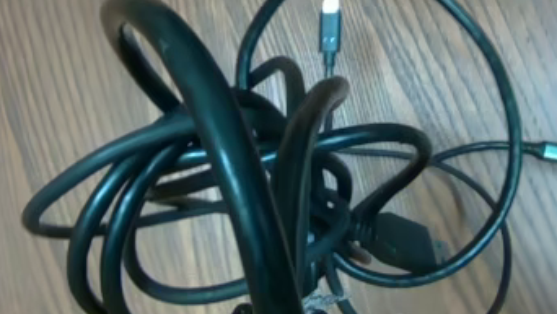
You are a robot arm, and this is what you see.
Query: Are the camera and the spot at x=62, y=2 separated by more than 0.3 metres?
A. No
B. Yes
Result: B.
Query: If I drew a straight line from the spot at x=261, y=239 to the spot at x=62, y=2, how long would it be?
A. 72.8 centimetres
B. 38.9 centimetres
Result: B.
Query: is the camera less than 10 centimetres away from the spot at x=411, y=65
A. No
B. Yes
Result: A.
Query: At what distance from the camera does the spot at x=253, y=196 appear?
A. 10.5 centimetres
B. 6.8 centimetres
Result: B.
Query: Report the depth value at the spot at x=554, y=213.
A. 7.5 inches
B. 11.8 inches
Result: B.
